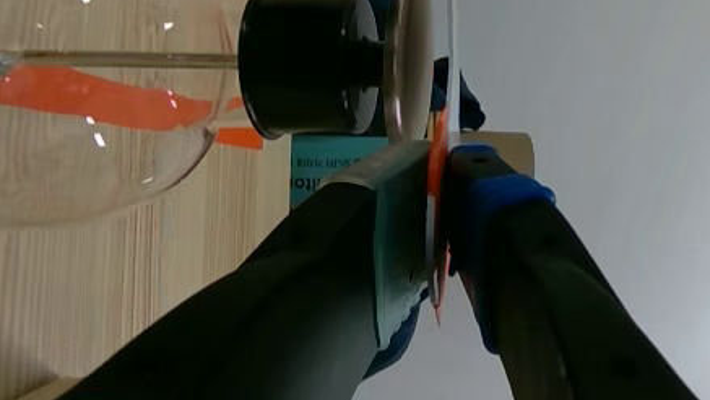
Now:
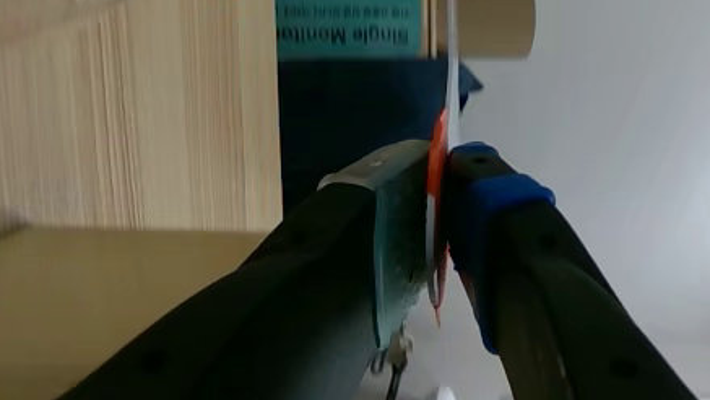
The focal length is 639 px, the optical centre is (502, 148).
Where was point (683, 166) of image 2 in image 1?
[687, 306]
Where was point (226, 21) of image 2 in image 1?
[247, 177]
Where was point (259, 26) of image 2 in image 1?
[275, 180]
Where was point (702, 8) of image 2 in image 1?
[695, 151]
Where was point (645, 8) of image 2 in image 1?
[641, 152]
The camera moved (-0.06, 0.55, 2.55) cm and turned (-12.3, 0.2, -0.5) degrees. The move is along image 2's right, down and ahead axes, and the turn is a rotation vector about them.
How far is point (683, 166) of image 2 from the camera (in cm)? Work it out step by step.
In image 1: (687, 306)
Lens distortion: small
Without the rotation = (687, 306) rotated by (12.3, -0.2, 0.5) degrees = (678, 167)
Parallax in x = 678 − 683 = -5 px, too small to triangulate
Depth by eye ≈ 152.5 cm
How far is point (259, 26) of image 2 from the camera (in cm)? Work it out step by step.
In image 1: (275, 180)
Lens distortion: small
Without the rotation = (275, 180) rotated by (12.3, -0.2, 0.5) degrees = (270, 40)
Parallax in y = 40 − 26 = 14 px
Pixels from centre = 40 − 148 = -108 px
Depth = (focal length × move down − pixels from centre × move ahead) ÷ parallax = (639 × 0.55 − (-108) × 2.55) ÷ 14 = (351.45 − (-275.4)) ÷ 14 = 626.85 ÷ 14 = 44.8 cm
